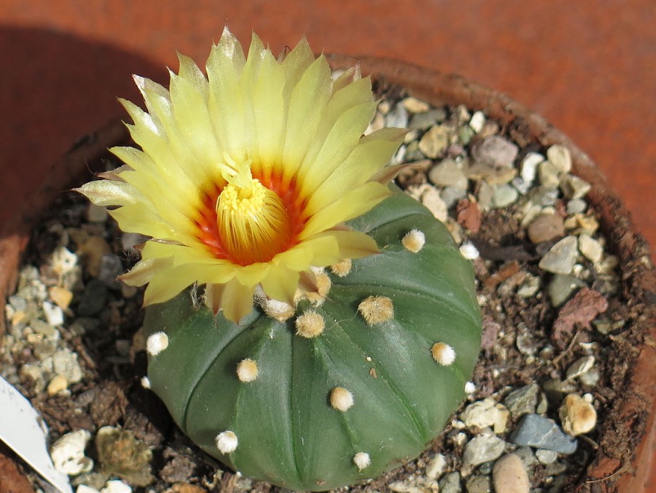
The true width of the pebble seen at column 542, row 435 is 0.5 cm.
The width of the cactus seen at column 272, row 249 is 4.2 cm.
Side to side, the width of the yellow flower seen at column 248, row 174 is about 4.1 cm.
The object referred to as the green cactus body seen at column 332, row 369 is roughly 4.5 cm long.
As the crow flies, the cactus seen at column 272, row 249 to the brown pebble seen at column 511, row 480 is 6.0 cm.
